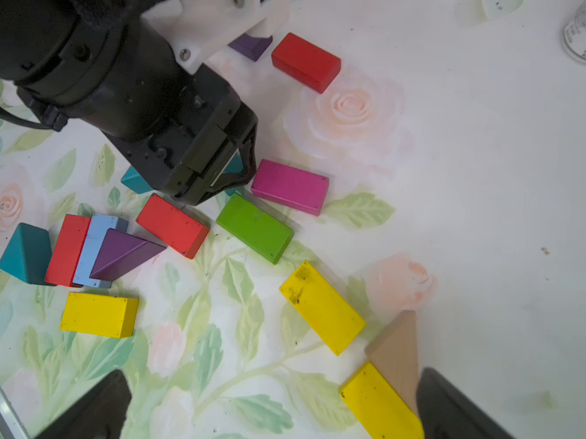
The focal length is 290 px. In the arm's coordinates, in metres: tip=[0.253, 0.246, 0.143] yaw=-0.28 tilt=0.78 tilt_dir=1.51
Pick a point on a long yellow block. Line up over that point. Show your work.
Long yellow block: at (323, 305)
Going straight down, the gripper lands at: (309, 340)
Offset right in the image ~ 0.012 m
Offset up in the image ~ 0.023 m
Image right, in the arm's axes = (cos(yaw), sin(yaw)) = (cos(-0.28), sin(-0.28)) = (0.961, -0.276)
Image up, in the arm's axes = (-sin(yaw), cos(yaw)) = (0.276, 0.961)
Move = offset right * image right + offset up * image up = 0.012 * (0.961, -0.276) + 0.023 * (0.276, 0.961) = (0.018, 0.019) m
New position = tip + move = (0.253, 0.246) + (0.018, 0.019) = (0.271, 0.265) m
Length of the move = sqrt(0.018**2 + 0.019**2) = 0.026 m
Lined up to begin with (within 0.02 m)? 0.026 >= 0.02, so no
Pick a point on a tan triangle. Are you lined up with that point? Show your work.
Tan triangle: at (397, 353)
Going straight down, the gripper lands at: (309, 340)
Offset right in the image ~ 0.057 m
Offset up in the image ~ -0.002 m
Image right, in the arm's axes = (cos(yaw), sin(yaw)) = (cos(-0.28), sin(-0.28)) = (0.961, -0.276)
Image up, in the arm's axes = (-sin(yaw), cos(yaw)) = (0.276, 0.961)
Move = offset right * image right + offset up * image up = 0.057 * (0.961, -0.276) + (-0.002) * (0.276, 0.961) = (0.054, -0.018) m
New position = tip + move = (0.253, 0.246) + (0.054, -0.018) = (0.307, 0.228) m
Length of the move = sqrt(0.054**2 + (-0.018)**2) = 0.057 m
Lined up (within 0.02 m)? 0.057 >= 0.02, so no
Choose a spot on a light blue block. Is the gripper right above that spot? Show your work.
Light blue block: at (96, 249)
Going straight down, the gripper lands at: (309, 340)
Offset right in the image ~ -0.183 m
Offset up in the image ~ 0.067 m
Image right, in the arm's axes = (cos(yaw), sin(yaw)) = (cos(-0.28), sin(-0.28)) = (0.961, -0.276)
Image up, in the arm's axes = (-sin(yaw), cos(yaw)) = (0.276, 0.961)
Move = offset right * image right + offset up * image up = -0.183 * (0.961, -0.276) + 0.067 * (0.276, 0.961) = (-0.157, 0.115) m
New position = tip + move = (0.253, 0.246) + (-0.157, 0.115) = (0.096, 0.361) m
Length of the move = sqrt((-0.157)**2 + 0.115**2) = 0.195 m
Lined up (within 0.02 m)? 0.195 >= 0.02, so no
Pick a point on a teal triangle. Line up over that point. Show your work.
Teal triangle: at (25, 253)
Going straight down, the gripper lands at: (309, 340)
Offset right in the image ~ -0.243 m
Offset up in the image ~ 0.063 m
Image right, in the arm's axes = (cos(yaw), sin(yaw)) = (cos(-0.28), sin(-0.28)) = (0.961, -0.276)
Image up, in the arm's axes = (-sin(yaw), cos(yaw)) = (0.276, 0.961)
Move = offset right * image right + offset up * image up = -0.243 * (0.961, -0.276) + 0.063 * (0.276, 0.961) = (-0.216, 0.128) m
New position = tip + move = (0.253, 0.246) + (-0.216, 0.128) = (0.037, 0.374) m
Length of the move = sqrt((-0.216)**2 + 0.128**2) = 0.251 m
Lined up to begin with (within 0.02 m)? 0.251 >= 0.02, so no
